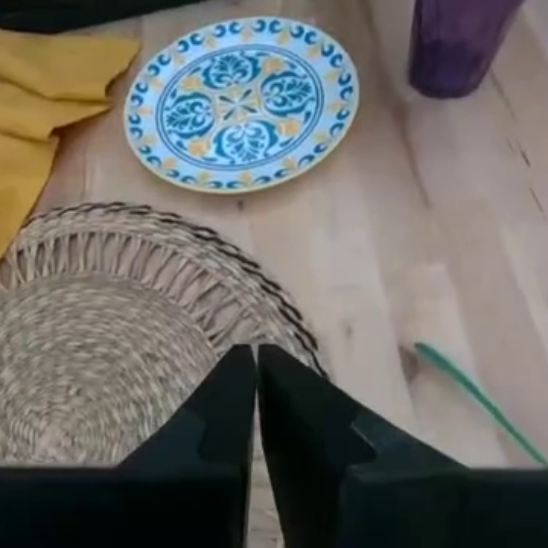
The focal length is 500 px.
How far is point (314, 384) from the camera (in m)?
0.08
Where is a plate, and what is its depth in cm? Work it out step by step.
Pixel: (241, 105)
Edges: (126, 122), (358, 89)
Apparent size = √((358 - 126)² + (122 - 89)²) = 234 px
Physical size ≈ 20.4 cm
Distance = focal length × physical size / apparent size = 500 × 20.4 / 234 = 43.6 cm
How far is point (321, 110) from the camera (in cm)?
42.1
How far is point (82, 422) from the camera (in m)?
0.34
